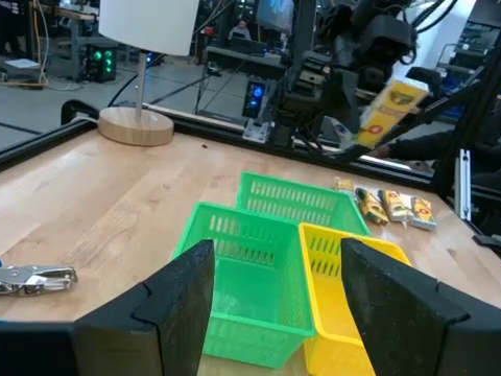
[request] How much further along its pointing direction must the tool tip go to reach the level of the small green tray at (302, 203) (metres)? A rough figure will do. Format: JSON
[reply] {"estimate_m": 0.34}
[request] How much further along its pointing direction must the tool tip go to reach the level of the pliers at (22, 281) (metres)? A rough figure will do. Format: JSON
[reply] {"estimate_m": 0.13}
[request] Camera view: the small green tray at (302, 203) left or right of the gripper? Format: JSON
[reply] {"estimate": "right"}
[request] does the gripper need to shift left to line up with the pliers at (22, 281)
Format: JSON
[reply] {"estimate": true}
